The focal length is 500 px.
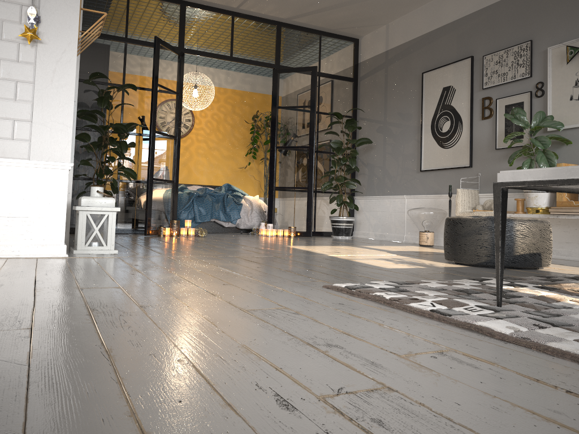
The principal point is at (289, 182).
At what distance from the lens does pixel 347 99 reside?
24.6 ft

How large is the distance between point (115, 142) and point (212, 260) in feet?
9.60

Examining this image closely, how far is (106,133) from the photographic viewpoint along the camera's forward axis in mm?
5663

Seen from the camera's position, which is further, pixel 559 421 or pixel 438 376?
pixel 438 376

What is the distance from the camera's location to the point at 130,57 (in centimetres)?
611

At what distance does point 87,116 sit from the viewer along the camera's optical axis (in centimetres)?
554

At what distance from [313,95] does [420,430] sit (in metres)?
6.17

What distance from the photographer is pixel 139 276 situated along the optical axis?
7.91ft

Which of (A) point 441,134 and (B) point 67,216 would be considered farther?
(A) point 441,134

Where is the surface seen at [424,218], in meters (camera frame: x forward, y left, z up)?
(5.51, -1.49, -0.40)

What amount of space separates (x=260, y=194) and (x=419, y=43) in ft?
14.7

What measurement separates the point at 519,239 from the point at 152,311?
2598 millimetres

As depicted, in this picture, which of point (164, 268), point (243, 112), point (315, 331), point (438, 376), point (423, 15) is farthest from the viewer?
point (243, 112)

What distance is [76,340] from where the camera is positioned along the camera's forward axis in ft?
4.05

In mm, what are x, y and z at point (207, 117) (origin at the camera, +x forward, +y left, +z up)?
(9269, 1514, 1205)

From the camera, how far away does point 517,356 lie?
121cm

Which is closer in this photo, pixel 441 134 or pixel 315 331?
pixel 315 331

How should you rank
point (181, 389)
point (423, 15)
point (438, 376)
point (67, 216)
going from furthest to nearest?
point (423, 15) → point (67, 216) → point (438, 376) → point (181, 389)

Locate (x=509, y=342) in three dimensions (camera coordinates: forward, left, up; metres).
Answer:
(1.36, -0.60, -0.43)

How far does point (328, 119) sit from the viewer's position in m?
7.33

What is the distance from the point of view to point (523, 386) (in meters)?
1.00

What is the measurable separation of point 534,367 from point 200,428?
30.4 inches

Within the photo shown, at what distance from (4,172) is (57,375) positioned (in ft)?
8.08
